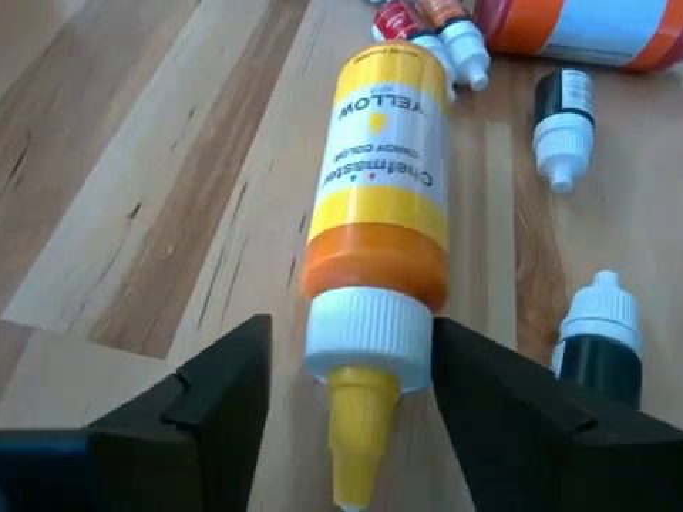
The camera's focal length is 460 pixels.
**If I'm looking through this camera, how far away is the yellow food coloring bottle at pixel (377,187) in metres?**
0.102 m

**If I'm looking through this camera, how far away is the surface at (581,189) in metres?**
0.164 m

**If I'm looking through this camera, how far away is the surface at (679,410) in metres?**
0.125 m

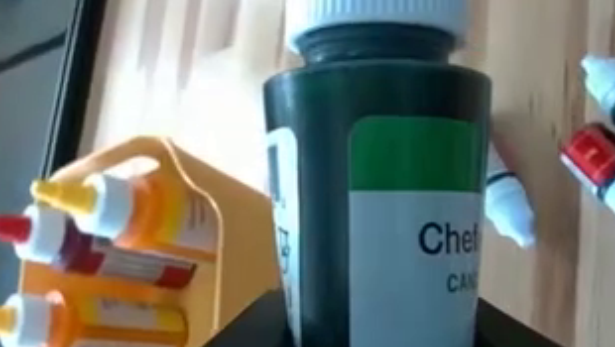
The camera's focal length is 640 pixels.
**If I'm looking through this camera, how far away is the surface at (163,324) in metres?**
0.355 m

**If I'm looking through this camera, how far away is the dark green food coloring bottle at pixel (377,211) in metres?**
0.080 m

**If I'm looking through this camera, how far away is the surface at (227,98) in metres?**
0.404 m

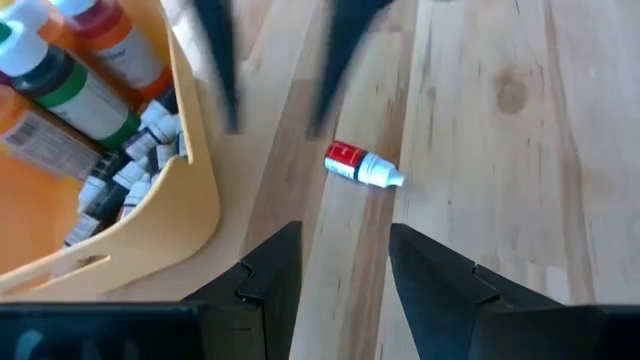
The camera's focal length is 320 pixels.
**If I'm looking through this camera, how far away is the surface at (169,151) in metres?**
0.226 m

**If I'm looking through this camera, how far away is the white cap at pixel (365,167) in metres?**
0.193 m

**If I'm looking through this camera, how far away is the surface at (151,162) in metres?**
0.226 m

